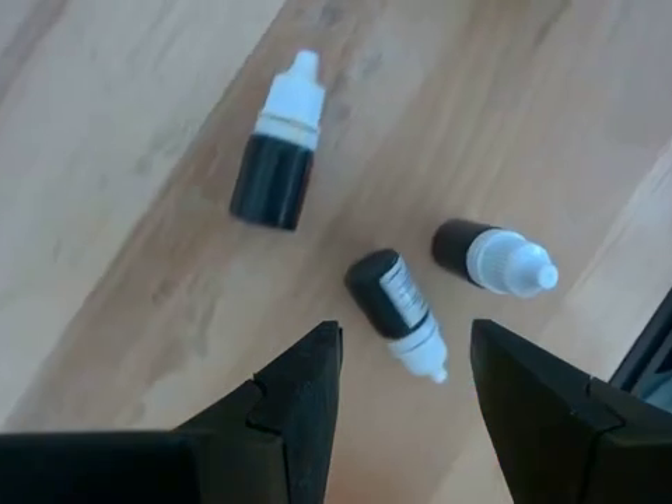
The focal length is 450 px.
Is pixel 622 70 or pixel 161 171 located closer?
pixel 161 171

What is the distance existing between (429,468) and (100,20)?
0.594 ft

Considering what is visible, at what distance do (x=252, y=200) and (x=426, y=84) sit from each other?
6.7 cm

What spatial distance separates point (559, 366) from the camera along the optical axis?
7.7cm

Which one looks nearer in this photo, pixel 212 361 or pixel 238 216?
pixel 238 216

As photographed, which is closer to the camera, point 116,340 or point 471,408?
point 116,340

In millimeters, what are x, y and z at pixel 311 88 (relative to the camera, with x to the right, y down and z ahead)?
(-6, -43, 122)

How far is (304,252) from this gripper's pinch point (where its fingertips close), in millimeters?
49

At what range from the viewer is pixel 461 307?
161 millimetres

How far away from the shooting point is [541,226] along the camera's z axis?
0.16m

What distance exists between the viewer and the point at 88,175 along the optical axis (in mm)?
127

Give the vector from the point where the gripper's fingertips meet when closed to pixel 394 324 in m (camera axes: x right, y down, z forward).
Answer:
(0.002, 0.002, 0.028)

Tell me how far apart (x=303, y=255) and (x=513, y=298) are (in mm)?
81

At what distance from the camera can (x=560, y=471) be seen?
0.07 m

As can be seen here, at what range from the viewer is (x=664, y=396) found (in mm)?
584

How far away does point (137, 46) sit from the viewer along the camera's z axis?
0.12m

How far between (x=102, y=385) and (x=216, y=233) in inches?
2.26

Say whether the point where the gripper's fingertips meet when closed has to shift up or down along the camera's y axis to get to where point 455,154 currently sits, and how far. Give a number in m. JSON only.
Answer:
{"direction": "up", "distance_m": 0.053}

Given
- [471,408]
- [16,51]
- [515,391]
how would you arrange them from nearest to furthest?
1. [515,391]
2. [16,51]
3. [471,408]

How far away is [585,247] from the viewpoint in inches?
6.62

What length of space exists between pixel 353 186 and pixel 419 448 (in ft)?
0.33

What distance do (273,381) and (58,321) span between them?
91 millimetres

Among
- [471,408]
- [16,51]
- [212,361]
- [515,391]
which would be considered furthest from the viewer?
[471,408]

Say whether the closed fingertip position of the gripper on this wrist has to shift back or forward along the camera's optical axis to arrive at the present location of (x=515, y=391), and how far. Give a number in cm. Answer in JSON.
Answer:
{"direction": "back", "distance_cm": 3.0}

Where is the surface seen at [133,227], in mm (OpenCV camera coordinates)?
(-58, -7, 132)

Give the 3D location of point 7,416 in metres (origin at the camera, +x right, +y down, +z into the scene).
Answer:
(-0.095, 0.048, 0.135)

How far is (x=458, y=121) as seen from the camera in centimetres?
14.7
